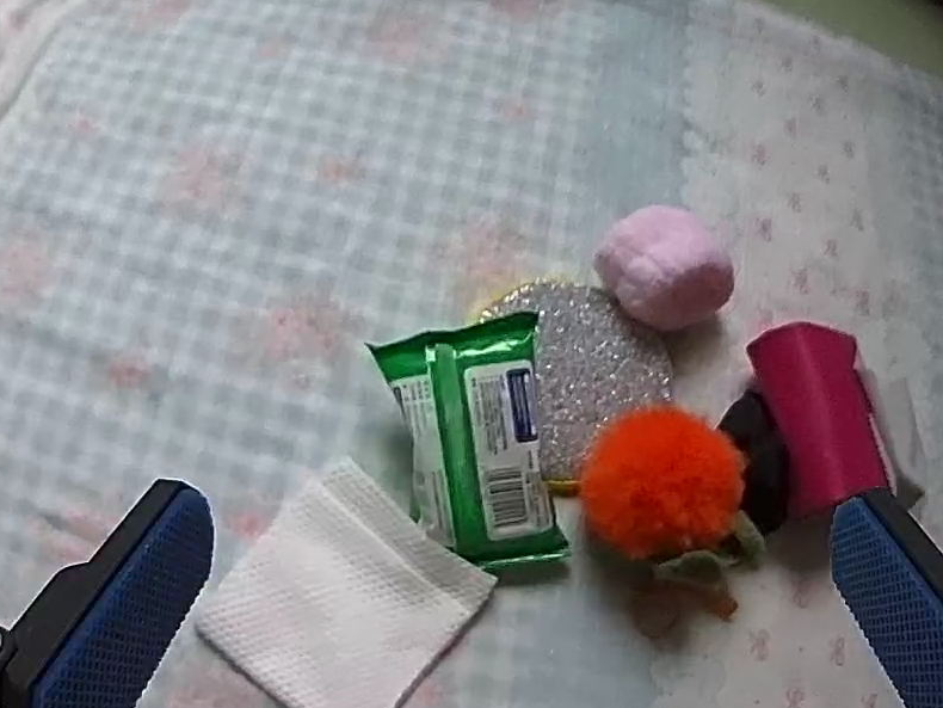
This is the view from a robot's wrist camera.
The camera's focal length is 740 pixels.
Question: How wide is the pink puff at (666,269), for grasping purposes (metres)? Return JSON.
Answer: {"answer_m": 0.058}

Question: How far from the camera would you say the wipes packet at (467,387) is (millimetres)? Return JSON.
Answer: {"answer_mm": 316}

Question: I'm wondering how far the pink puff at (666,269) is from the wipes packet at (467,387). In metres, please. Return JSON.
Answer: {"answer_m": 0.112}

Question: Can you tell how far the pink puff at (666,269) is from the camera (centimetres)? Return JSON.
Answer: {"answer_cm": 35.2}

